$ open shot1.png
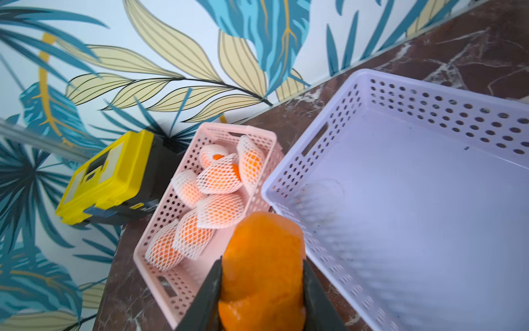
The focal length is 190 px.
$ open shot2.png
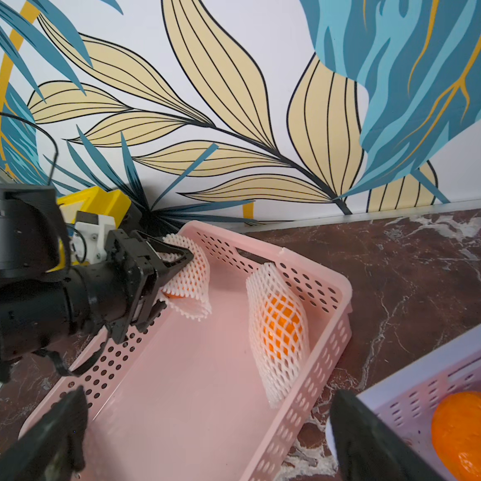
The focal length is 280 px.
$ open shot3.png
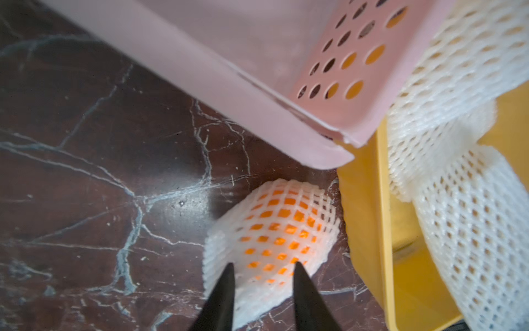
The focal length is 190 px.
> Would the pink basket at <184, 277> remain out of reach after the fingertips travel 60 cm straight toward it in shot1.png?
no
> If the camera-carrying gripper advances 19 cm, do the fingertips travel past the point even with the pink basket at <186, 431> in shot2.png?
yes
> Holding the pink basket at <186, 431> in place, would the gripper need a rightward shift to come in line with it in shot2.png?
no
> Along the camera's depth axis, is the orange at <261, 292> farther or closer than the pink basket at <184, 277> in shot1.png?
closer
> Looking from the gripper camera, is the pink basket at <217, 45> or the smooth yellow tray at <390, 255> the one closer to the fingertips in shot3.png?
the smooth yellow tray
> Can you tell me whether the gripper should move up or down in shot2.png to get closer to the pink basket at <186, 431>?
down
